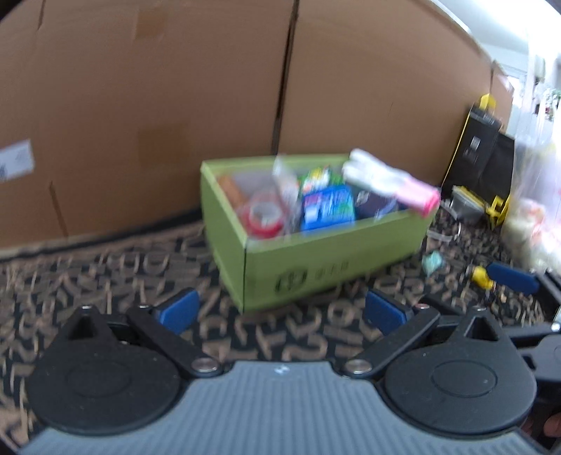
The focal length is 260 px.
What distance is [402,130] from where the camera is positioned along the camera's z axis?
52.0 cm

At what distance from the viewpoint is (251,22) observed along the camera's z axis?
11.11 inches

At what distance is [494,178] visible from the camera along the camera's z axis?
0.483 m

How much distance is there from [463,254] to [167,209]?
0.501m

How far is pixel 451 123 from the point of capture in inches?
23.26

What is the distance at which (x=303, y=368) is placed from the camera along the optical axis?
6.2 centimetres

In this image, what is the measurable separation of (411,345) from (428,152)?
2.264ft

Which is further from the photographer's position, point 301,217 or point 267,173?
point 267,173

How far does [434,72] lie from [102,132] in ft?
2.234

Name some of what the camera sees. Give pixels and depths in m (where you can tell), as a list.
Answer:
- patterned rug (105,266): 0.268 m
- tiny teal scrap (433,263): 0.346 m
- pink cuff (415,194)
- blue packet (328,207): 0.280 m
- green packet (317,177)

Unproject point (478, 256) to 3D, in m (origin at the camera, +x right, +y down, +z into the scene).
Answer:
(0.358, 0.054, 0.376)

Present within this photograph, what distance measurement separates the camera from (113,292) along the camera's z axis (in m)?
0.237

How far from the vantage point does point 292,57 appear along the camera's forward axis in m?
0.339

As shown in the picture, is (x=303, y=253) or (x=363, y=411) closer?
(x=363, y=411)

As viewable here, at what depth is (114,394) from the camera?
0.042m

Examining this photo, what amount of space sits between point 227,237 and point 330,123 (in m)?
0.304

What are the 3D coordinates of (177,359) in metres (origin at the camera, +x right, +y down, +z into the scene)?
(-0.029, 0.037, 0.062)

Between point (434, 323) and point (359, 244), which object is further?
point (359, 244)
